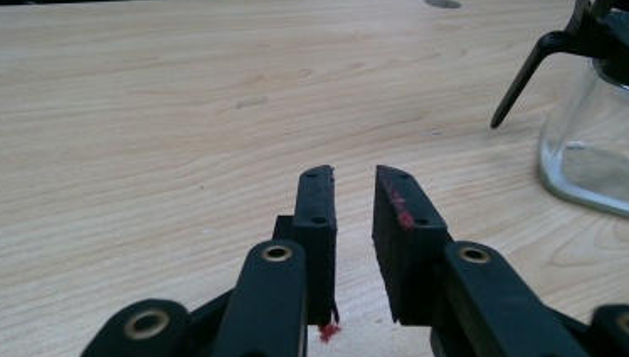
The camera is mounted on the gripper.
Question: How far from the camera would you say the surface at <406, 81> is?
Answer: Around 299 mm.

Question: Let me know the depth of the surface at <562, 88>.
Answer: Around 306 mm.

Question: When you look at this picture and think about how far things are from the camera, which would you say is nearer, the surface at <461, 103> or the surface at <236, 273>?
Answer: The surface at <236, 273>.

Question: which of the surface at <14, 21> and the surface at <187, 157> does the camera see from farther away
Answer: The surface at <14, 21>.

